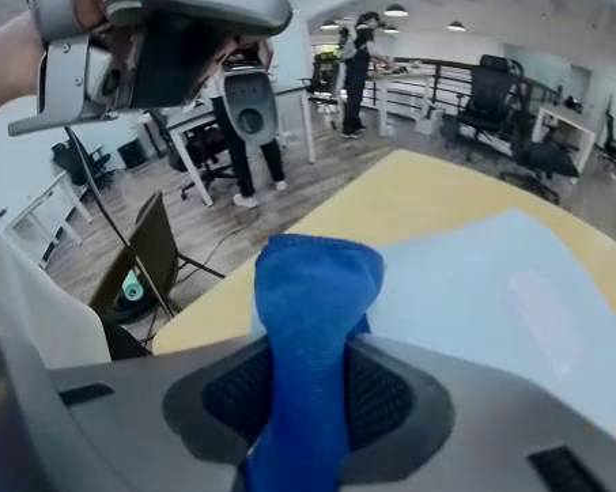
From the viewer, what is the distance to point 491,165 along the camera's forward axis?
5.506 feet

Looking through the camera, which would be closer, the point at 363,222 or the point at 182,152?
the point at 363,222

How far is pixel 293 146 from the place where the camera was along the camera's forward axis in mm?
2497

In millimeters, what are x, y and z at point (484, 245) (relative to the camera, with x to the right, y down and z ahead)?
(182, 2, 172)

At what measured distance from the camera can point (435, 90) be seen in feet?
7.08

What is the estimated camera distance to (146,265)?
1.804ft

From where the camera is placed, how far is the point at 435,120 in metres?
2.16

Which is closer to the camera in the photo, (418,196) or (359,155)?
(418,196)

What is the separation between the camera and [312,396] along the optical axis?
0.293 feet

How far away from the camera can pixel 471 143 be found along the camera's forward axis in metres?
2.05

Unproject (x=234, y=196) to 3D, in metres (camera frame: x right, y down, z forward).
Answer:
(-0.647, -0.429, 1.715)

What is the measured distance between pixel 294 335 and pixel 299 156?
94.47 inches

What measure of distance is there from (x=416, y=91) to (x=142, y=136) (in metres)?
5.23

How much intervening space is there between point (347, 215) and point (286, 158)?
86.33 inches

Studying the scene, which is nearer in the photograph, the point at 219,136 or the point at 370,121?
the point at 219,136

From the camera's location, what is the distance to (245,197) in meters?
1.65

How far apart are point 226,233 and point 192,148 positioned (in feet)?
2.74
